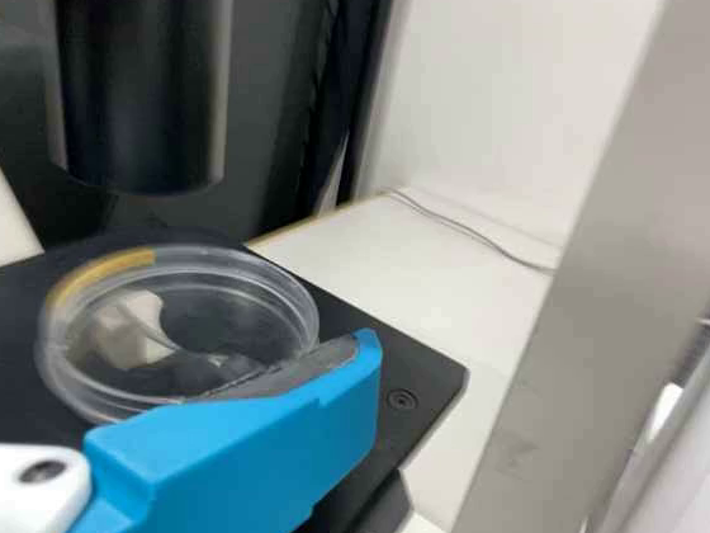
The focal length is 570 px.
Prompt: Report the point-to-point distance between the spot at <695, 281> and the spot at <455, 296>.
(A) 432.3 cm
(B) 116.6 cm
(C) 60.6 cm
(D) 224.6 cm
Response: C

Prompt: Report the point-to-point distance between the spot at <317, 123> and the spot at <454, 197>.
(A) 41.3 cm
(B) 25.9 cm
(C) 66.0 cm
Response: B

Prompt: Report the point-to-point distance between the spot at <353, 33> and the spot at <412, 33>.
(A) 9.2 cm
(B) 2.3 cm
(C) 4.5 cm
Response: A

